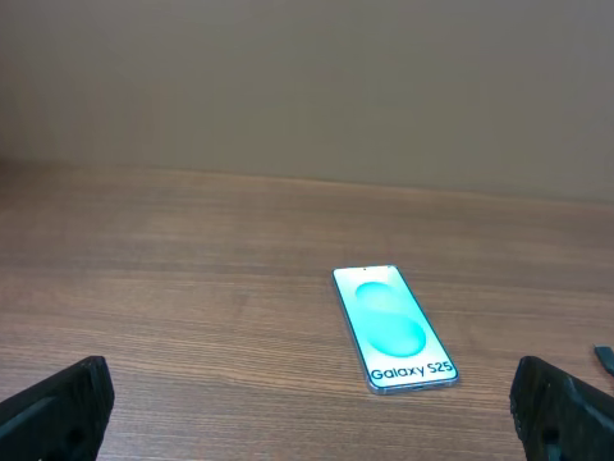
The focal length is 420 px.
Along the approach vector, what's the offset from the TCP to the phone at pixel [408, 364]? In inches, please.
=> 6.7 in from the fingertips.
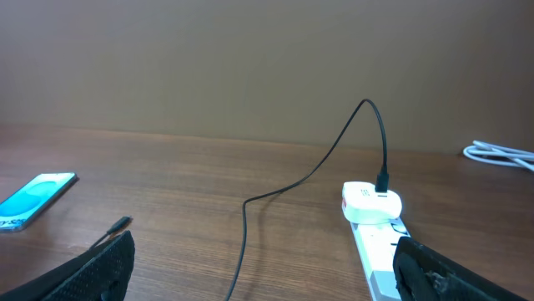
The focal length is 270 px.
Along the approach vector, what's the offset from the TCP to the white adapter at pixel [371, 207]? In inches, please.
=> 7.9 in from the fingertips.
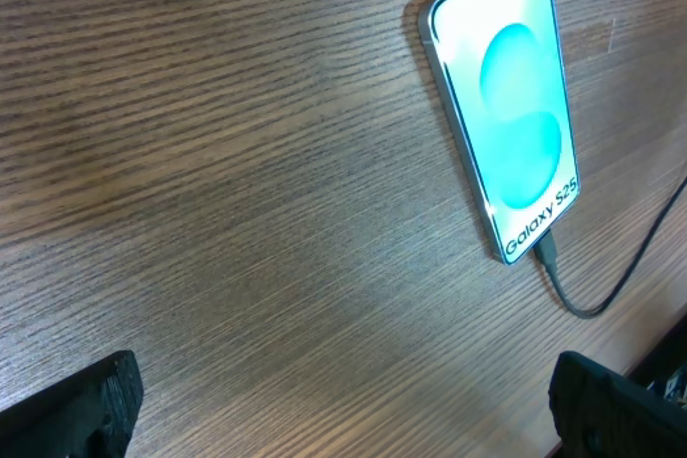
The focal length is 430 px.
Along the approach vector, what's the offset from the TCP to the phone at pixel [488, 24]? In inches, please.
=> 4.6 in from the fingertips.
